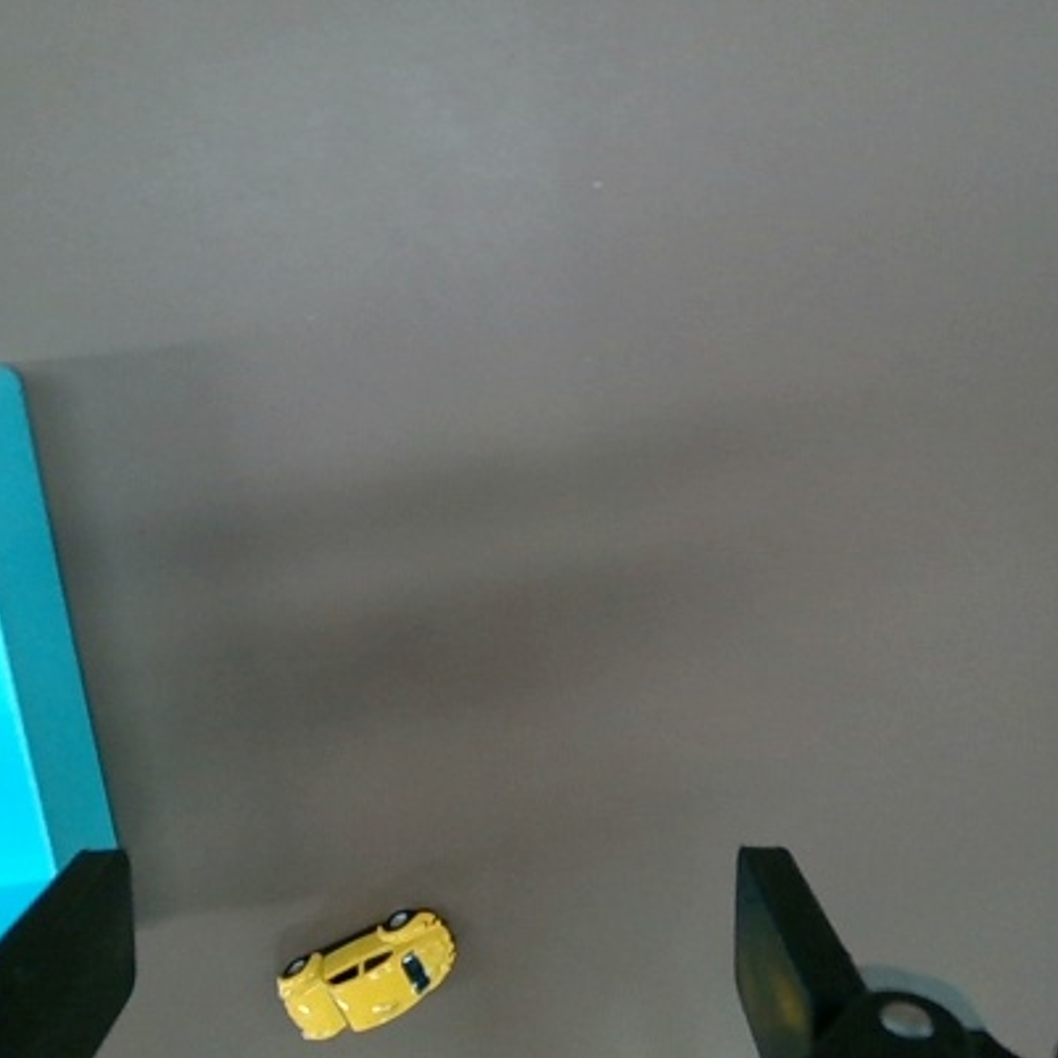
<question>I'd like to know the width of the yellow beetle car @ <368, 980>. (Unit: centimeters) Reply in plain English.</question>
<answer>The yellow beetle car @ <368, 980> measures 5.0 cm across.</answer>
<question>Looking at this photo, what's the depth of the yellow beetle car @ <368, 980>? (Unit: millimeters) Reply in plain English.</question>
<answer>Relative to the camera, the yellow beetle car @ <368, 980> sits at a depth of 589 mm.</answer>
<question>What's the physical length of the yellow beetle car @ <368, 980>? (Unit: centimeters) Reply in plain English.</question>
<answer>Tip to tip, the yellow beetle car @ <368, 980> measures about 10.6 cm.</answer>
